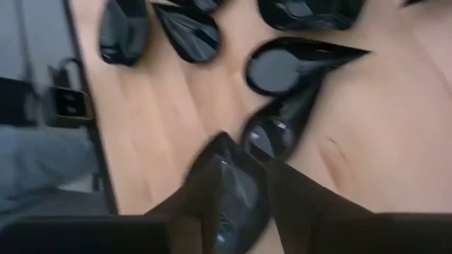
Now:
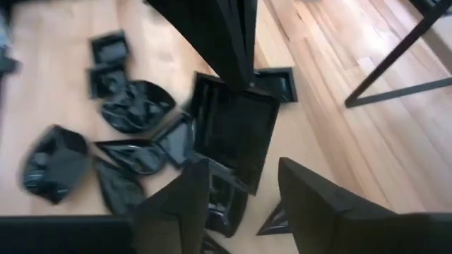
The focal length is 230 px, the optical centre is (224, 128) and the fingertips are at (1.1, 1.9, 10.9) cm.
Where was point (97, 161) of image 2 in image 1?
[157, 10]
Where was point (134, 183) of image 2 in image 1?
[202, 23]
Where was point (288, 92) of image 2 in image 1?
out of view
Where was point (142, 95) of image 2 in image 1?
out of view
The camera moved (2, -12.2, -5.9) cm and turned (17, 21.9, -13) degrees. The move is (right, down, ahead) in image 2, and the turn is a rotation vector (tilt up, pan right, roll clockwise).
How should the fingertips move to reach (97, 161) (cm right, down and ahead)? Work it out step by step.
Same point in image 1: (157, 10)
Lens distortion: small
Corrected for the turn = (157, 10) rotated by (-17, -21.9, 13) degrees = (85, 52)
Parallax in y = 52 - 161 = -109 px
Pixels from centre = 52 - 128 = -76 px
Depth = (focal length · move down - pixels from centre · move ahead) / parallax = (230 · (-12.2) - (-76) · (-5.9)) / (-109) = (-2806 - 448.4) / (-109) = -3254.4 / (-109) = 29.9 cm
Right of the camera = (x - centre x) · depth / focal length = (97 - 224) · 29.9 / 230 = -16.5 cm
Down from the camera = (y - centre y) · depth / focal length = (161 - 128) · 29.9 / 230 = 4.3 cm
Offset = (right, down, depth) - fingertips = (-16.5, 4.3, 29.9) - (1.1, 1.9, 10.9) = (-17.6, 2.4, 19.0) cm
If I closed now, would that point be between the fingertips? no
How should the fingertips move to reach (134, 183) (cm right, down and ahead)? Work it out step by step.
Same point in image 1: (202, 23)
Lens distortion: small
Corrected for the turn = (202, 23) rotated by (-17, -21.9, 13) degrees = (130, 80)
Parallax in y = 80 - 183 = -103 px
Pixels from centre = 80 - 128 = -48 px
Depth = (focal length · move down - pixels from centre · move ahead) / parallax = (230 · (-12.2) - (-48) · (-5.9)) / (-103) = (-2806 - 283.2) / (-103) = -3089.2 / (-103) = 30.0 cm
Right of the camera = (x - centre x) · depth / focal length = (134 - 224) · 30.0 / 230 = -11.7 cm
Down from the camera = (y - centre y) · depth / focal length = (183 - 128) · 30.0 / 230 = 7.2 cm
Offset = (right, down, depth) - fingertips = (-11.7, 7.2, 30.0) - (1.1, 1.9, 10.9) = (-12.8, 5.3, 19.1) cm
If I closed now, would that point be between the fingertips? no
